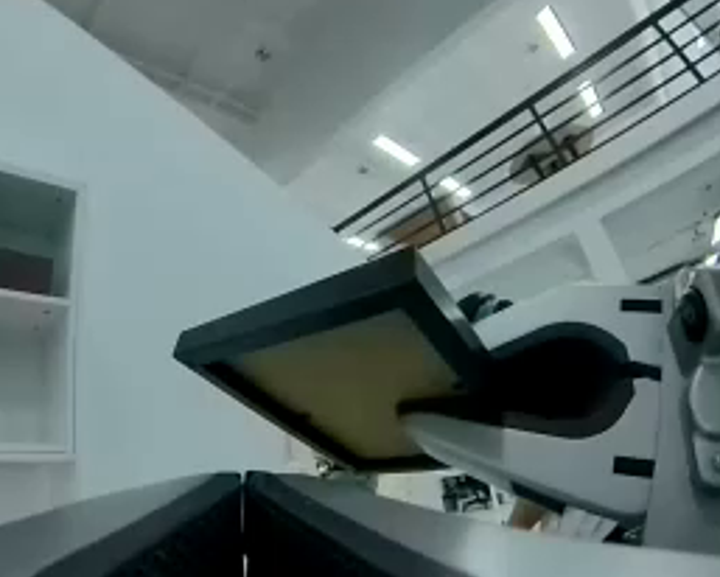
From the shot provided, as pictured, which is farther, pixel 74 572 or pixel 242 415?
pixel 242 415

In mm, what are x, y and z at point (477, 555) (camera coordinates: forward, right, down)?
(69, 22, 46)

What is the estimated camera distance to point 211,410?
1.35 m

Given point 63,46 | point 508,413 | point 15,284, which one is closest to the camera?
point 508,413

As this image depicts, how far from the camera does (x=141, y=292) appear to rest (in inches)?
50.75

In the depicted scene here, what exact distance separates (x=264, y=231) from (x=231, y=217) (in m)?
0.21

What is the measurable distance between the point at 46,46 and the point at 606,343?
2.01 m

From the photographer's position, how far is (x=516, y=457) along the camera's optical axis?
0.15m

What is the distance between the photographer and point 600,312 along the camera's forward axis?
6.85 inches

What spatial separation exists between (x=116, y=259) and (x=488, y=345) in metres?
1.38

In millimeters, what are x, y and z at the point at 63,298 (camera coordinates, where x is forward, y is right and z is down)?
(846, -702, 29)

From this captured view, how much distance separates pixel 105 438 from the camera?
1.01 meters

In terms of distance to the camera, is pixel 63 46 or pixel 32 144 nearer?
pixel 32 144

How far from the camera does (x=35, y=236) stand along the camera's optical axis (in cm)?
102.4

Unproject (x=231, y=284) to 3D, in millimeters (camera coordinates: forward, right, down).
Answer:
(1659, -518, -16)

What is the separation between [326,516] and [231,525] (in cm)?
2.9

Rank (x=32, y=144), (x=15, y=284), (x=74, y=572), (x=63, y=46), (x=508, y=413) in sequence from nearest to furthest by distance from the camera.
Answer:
(x=74, y=572) < (x=508, y=413) < (x=15, y=284) < (x=32, y=144) < (x=63, y=46)

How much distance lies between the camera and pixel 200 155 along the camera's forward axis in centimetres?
182.3

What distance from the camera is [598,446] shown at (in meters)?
0.14

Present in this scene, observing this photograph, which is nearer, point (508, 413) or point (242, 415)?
point (508, 413)

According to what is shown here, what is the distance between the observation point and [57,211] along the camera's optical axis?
0.98m

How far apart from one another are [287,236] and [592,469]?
204.2 cm

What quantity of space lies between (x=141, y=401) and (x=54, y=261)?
1.654 ft
